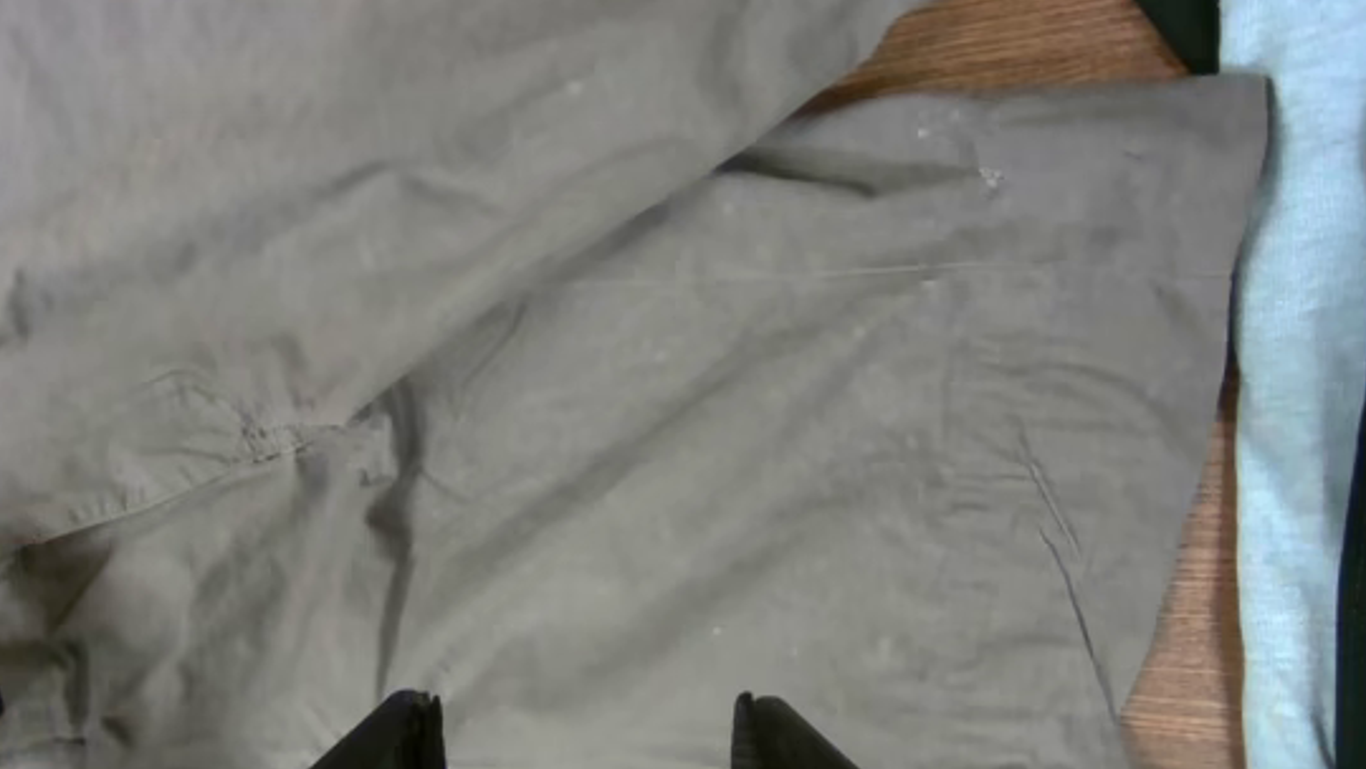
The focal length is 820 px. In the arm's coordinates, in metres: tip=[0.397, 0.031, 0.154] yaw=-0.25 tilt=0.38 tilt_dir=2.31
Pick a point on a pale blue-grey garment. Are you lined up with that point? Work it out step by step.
Pale blue-grey garment: pixel (1311, 26)
Going straight down, the gripper lands at: (761, 433)
Offset right in the picture ≈ 0.113 m
Offset up in the picture ≈ 0.101 m
Picture right, in the arm's axes = (cos(yaw), sin(yaw)) = (cos(-0.25), sin(-0.25)) = (0.969, -0.247)
Picture up, in the arm's axes = (-sin(yaw), cos(yaw)) = (0.247, 0.969)
Move = offset right · picture right + offset up · picture up = 0.113 · (0.969, -0.247) + 0.101 · (0.247, 0.969) = (0.134, 0.070) m
Goal = tip + move = (0.397, 0.031) + (0.134, 0.070) = (0.531, 0.101) m
Length of the move = √(0.134² + 0.070²) = 0.151 m
Lined up (within 0.02 m)? 0.151 ≥ 0.02, so no
